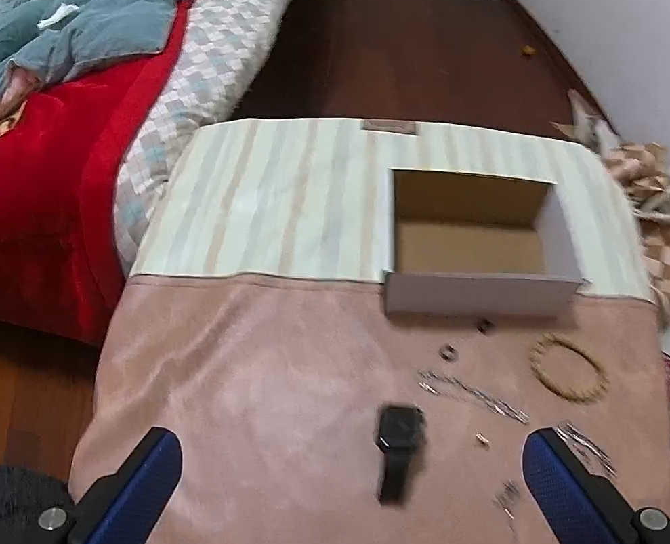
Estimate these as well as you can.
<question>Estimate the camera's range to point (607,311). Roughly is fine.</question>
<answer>Point (607,311) sits about 36 cm away.</answer>
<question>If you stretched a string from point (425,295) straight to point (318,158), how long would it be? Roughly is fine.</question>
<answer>Roughly 23 cm.</answer>
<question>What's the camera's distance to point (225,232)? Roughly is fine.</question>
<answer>It's roughly 44 cm from the lens.</answer>
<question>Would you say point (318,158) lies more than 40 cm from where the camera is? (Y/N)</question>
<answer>Y</answer>
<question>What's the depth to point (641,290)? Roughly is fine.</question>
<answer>Estimated at 37 cm.</answer>
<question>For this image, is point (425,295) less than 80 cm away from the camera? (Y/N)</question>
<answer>Y</answer>
